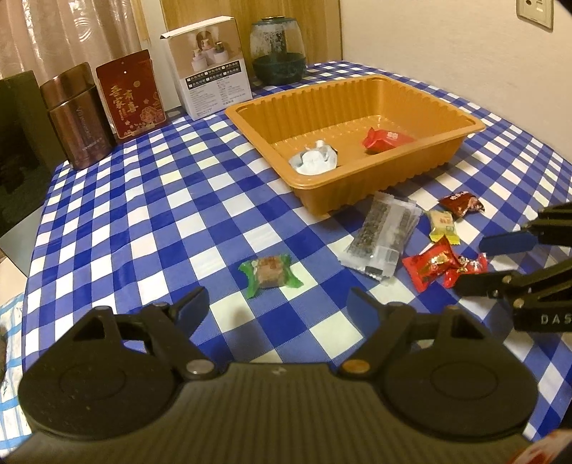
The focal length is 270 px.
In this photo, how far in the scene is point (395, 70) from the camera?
582 millimetres

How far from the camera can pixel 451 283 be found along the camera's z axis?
0.587 feet

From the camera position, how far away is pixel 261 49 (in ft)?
1.62

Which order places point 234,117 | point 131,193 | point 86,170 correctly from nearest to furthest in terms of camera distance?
point 234,117, point 131,193, point 86,170

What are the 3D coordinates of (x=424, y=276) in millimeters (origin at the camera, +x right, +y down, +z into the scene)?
(115, 41, 186)

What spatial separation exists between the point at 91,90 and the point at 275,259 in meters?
0.47

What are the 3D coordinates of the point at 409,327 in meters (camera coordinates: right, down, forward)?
(0.044, 0.034, 0.077)

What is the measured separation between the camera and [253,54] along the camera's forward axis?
1.692 ft

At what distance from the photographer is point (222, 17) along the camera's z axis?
403mm

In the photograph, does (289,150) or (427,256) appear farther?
(289,150)

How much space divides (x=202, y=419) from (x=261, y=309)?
15.2 cm

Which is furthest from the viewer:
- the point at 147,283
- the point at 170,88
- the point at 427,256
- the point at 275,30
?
the point at 170,88

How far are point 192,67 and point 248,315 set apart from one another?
440mm

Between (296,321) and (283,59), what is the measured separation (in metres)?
0.55

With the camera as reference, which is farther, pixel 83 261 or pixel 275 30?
pixel 275 30

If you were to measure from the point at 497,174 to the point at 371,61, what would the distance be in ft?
1.79

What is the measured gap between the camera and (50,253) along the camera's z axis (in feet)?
0.83

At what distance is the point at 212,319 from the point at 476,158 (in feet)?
1.27

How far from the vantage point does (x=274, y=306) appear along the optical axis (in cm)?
19.3

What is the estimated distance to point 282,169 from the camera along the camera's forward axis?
0.663 ft

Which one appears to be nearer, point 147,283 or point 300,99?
point 147,283

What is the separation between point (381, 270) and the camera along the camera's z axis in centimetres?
18.8

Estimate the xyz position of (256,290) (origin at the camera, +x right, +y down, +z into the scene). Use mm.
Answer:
(-17, 50, 202)
